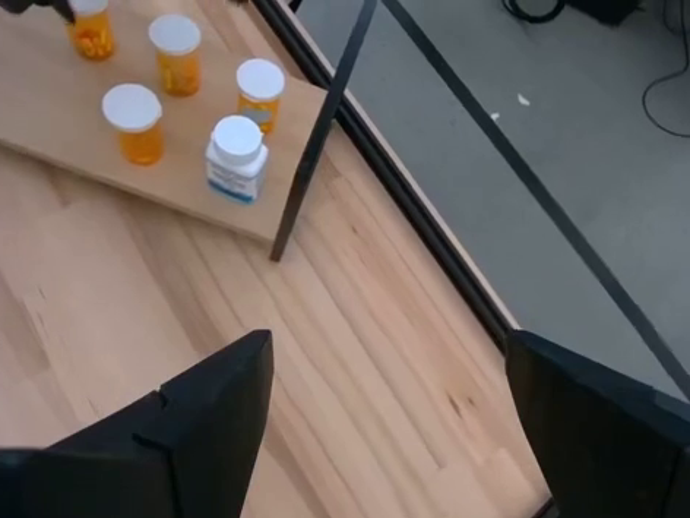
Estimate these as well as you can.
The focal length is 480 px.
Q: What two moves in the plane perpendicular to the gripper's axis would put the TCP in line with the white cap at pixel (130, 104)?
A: 0.197 m left, 0.042 m up
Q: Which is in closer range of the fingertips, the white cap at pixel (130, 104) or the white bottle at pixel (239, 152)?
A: white bottle
